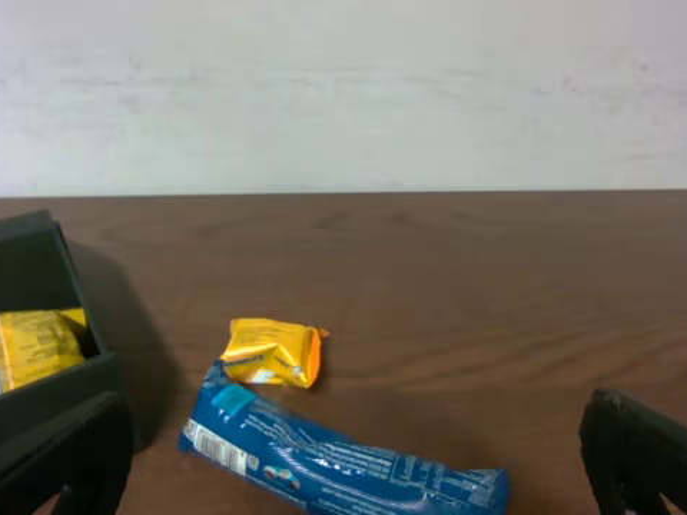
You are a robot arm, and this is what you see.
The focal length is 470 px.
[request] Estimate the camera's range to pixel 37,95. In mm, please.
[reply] about 548 mm
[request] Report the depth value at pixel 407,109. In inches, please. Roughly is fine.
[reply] about 22 in
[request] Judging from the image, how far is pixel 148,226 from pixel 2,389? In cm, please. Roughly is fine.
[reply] about 30 cm
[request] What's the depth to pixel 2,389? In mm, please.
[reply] about 254 mm
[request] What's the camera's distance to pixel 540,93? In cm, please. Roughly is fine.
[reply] about 56 cm
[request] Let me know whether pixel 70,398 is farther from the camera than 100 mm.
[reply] yes
